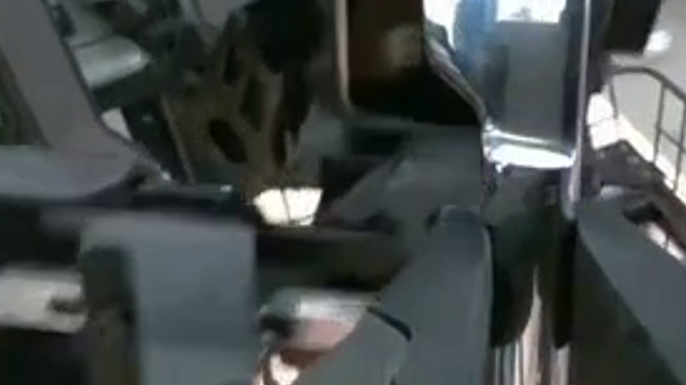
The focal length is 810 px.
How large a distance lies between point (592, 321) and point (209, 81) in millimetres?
194

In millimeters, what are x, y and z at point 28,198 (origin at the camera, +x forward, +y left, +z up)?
(151, 54, 0)

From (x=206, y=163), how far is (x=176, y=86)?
0.091ft

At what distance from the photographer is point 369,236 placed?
161 millimetres

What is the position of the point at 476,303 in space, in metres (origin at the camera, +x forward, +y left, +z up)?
(0.077, -0.013, -0.010)

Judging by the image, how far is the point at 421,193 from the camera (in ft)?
0.532

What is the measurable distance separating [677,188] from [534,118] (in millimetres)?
519

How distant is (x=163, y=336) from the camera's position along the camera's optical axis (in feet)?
0.465

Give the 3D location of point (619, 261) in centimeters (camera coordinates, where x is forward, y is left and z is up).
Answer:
(8.4, -2.9, -0.7)

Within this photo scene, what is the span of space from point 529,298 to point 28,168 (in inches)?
3.99

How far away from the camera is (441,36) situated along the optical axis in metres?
0.092

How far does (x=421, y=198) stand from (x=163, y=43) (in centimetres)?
14.8

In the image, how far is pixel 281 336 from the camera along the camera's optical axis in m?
0.159

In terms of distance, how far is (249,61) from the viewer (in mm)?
245

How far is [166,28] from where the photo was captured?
0.276 metres

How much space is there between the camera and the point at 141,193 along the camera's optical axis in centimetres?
15.9

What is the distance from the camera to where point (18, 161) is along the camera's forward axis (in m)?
0.162
